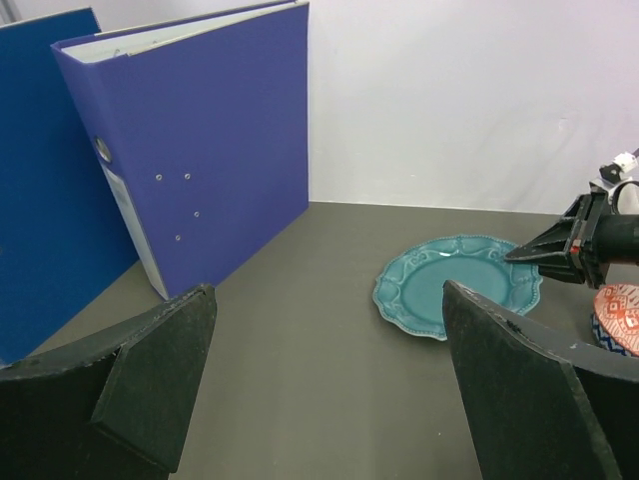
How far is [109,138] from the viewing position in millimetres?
341

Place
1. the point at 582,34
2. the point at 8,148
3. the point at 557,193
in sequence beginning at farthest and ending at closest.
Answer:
the point at 557,193, the point at 582,34, the point at 8,148

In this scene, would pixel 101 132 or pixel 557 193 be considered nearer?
pixel 101 132

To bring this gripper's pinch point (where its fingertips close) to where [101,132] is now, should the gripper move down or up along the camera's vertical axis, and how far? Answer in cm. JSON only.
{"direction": "up", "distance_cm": 11.5}

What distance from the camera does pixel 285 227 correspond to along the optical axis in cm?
63.8

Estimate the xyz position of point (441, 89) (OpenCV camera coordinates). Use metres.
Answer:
(0.167, -0.215, 0.552)

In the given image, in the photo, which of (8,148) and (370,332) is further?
(370,332)

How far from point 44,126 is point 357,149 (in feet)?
1.350

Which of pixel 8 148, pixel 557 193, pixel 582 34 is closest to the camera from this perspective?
pixel 8 148

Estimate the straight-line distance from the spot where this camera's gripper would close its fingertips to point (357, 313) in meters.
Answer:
0.380

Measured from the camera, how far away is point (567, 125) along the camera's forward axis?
0.581 m

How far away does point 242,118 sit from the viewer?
0.455m

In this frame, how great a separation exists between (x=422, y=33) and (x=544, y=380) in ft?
1.722

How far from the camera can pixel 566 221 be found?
1.538ft

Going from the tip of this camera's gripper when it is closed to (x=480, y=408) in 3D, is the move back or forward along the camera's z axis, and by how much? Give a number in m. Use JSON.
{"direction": "back", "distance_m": 0.038}

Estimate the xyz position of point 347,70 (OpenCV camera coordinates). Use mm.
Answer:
(32, -235, 538)

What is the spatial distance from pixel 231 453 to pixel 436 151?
504 millimetres

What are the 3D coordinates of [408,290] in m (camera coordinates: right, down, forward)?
(0.114, 0.067, 0.526)

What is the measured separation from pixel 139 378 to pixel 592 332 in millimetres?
578

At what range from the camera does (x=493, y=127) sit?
23.13 inches

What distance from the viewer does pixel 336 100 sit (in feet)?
1.866

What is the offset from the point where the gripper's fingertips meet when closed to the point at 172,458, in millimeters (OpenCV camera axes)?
(-44, 43, -39)

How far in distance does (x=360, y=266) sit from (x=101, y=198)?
1.186 ft

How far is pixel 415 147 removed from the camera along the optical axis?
2.023ft

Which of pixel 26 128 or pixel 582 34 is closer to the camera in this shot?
pixel 26 128

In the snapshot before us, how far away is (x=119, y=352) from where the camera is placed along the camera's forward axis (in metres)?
0.084

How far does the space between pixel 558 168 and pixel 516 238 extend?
132 millimetres
